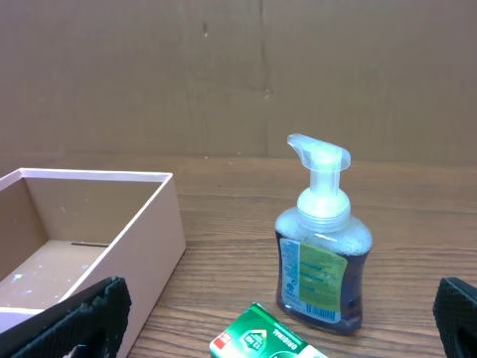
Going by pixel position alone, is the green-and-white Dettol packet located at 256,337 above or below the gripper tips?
below

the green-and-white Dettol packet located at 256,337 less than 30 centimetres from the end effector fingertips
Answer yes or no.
yes

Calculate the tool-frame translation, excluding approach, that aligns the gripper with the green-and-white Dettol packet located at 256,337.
1.7 centimetres to the left and 14.8 centimetres down

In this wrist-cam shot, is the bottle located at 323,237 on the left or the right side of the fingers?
right

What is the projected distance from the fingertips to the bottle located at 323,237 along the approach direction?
approx. 13.7 centimetres

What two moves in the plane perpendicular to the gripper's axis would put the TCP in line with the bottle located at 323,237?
3.5 centimetres to the right and 7.5 centimetres down

